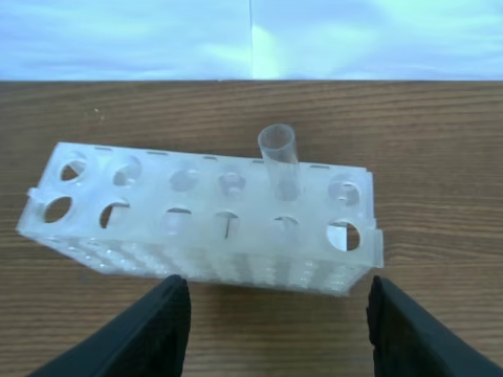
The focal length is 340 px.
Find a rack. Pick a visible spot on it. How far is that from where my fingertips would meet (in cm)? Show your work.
Where the fingertips would meet: at (278, 297), depth ≈ 9.9 cm
Rack: at (205, 226), depth ≈ 18.0 cm
Forward = object depth - fingertip depth = 18.0 - 9.9 = 8.1 cm
Right of the fingertips ≈ -3.8 cm
Down from the fingertips ≈ -1.2 cm
Distance = √(forward² + right² + down²) = √(8.1² + (-3.8)² + (-1.2)²) = 9.0 cm
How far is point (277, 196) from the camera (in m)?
0.184
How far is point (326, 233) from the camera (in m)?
0.177
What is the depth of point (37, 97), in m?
0.331
